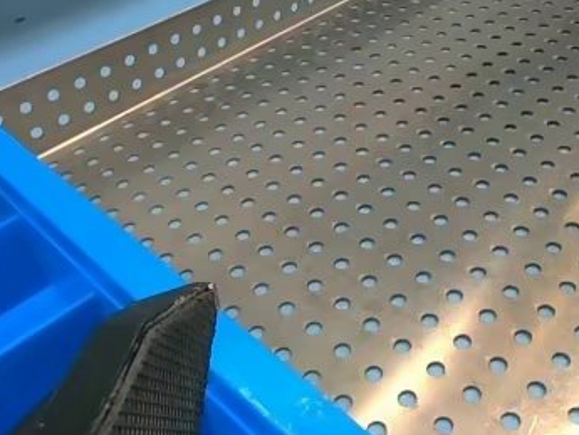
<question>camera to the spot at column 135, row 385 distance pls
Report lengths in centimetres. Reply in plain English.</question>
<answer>The distance from the camera to the spot at column 135, row 385 is 7.5 cm.</answer>
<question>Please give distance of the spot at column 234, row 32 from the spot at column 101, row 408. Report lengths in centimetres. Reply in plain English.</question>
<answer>A straight line from the spot at column 234, row 32 to the spot at column 101, row 408 would be 37.1 cm long.</answer>
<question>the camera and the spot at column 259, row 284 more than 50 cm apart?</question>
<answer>Nope</answer>
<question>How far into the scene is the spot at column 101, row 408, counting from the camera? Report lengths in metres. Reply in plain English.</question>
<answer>From the lens, the spot at column 101, row 408 is about 0.071 m away.</answer>
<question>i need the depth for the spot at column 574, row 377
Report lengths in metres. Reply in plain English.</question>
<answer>The spot at column 574, row 377 appears at a camera distance of 0.210 m.</answer>
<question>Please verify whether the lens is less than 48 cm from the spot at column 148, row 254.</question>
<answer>Yep</answer>
